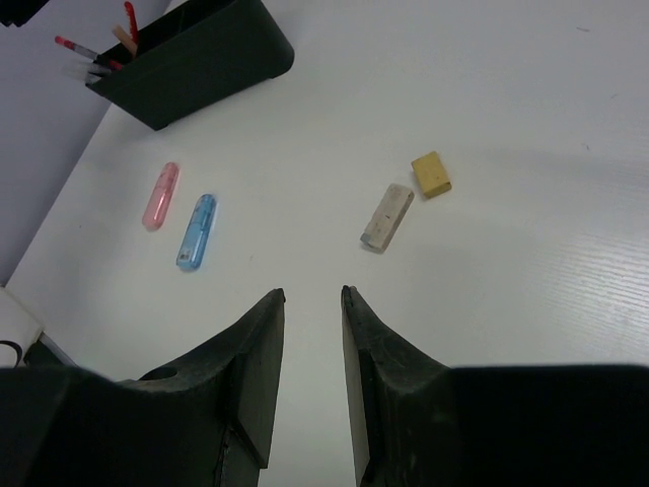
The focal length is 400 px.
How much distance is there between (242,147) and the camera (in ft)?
1.484

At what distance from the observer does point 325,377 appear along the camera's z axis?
0.309 meters

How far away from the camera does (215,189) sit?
449 millimetres

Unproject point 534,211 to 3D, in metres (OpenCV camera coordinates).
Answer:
(0.147, -0.024, 0.280)

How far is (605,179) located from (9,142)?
2.371 ft

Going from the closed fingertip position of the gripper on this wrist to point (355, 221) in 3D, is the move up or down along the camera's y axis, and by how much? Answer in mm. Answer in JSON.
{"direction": "up", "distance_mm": 40}

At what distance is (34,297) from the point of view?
543mm

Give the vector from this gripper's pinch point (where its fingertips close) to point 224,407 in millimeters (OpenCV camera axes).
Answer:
(-11, 7, -85)

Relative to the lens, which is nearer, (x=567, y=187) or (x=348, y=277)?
(x=567, y=187)

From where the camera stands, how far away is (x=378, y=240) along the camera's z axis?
0.317 m

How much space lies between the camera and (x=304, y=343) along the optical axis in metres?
0.327

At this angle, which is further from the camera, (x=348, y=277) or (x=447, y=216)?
(x=348, y=277)

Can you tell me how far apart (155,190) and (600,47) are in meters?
0.459

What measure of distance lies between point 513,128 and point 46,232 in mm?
638

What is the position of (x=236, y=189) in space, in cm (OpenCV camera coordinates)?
(-9.7, -6.1, 43.2)

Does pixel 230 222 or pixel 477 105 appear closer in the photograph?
pixel 477 105

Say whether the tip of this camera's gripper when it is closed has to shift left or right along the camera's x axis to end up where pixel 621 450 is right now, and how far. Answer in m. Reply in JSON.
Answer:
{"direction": "right", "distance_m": 0.027}

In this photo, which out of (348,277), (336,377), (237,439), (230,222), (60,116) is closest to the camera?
(237,439)

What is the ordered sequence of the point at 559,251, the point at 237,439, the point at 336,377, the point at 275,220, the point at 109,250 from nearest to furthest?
1. the point at 237,439
2. the point at 559,251
3. the point at 336,377
4. the point at 275,220
5. the point at 109,250

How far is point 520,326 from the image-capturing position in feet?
0.850

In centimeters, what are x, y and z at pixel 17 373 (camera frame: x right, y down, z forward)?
(-2.6, 1.1, 3.4)

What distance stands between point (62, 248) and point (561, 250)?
60.3 cm

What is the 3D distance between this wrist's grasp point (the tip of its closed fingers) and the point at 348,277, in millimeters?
183

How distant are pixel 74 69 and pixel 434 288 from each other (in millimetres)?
484

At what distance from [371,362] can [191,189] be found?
433mm

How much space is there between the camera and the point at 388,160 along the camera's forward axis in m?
0.353

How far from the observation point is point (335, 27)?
1.484 feet
